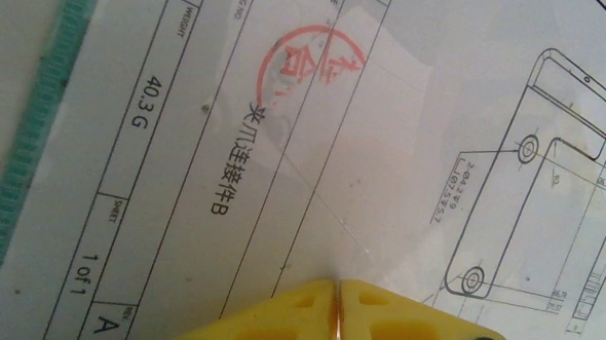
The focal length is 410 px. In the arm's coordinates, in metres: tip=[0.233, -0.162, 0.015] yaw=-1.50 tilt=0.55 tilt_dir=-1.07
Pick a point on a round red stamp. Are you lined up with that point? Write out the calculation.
Round red stamp: at (311, 62)
Going straight down, the gripper lands at: (335, 299)
Error right in the picture: about -0.006 m
Error up in the picture: about 0.055 m
Picture right, in the arm's axes = (cos(yaw), sin(yaw)) = (cos(-1.50), sin(-1.50)) = (0.071, -0.997)
Picture up, in the arm's axes = (-sin(yaw), cos(yaw)) = (0.997, 0.071)
Move = error right * picture right + error up * picture up = -0.006 * (0.071, -0.997) + 0.055 * (0.997, 0.071) = (0.054, 0.010) m
New position = tip + move = (0.233, -0.162) + (0.054, 0.010) = (0.287, -0.152) m
Length of the move = sqrt(0.054^2 + 0.010^2) = 0.055 m
Lined up (within 0.02 m)? 0.055 >= 0.02, so no
